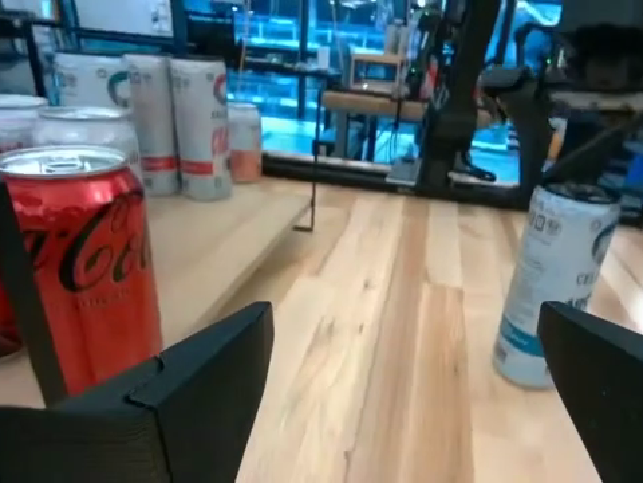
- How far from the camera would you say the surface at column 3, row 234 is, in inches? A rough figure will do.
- 7 in
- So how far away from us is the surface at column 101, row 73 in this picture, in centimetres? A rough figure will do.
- 40 cm
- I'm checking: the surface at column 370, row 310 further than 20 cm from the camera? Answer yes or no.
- yes
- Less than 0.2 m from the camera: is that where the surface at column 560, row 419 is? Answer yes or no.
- no
